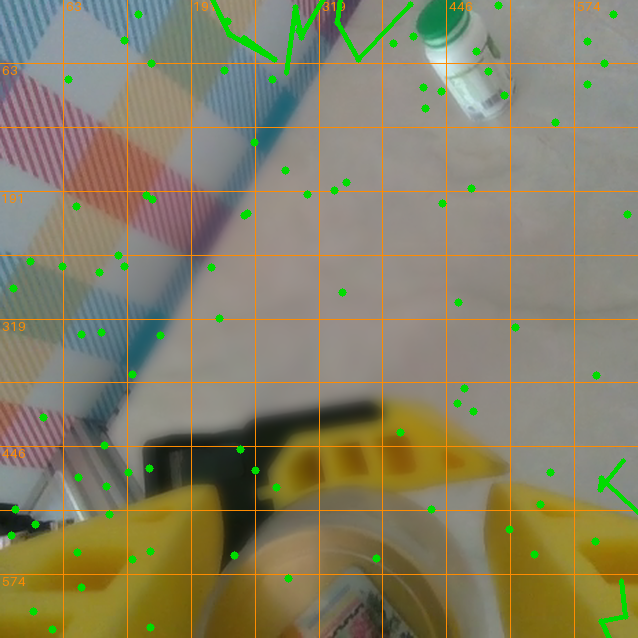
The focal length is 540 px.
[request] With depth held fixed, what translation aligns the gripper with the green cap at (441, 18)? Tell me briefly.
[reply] I'd say 7.4 cm to the right and 9.0 cm up.
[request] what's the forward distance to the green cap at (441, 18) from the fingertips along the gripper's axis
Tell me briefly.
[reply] I'd say 40.0 cm.
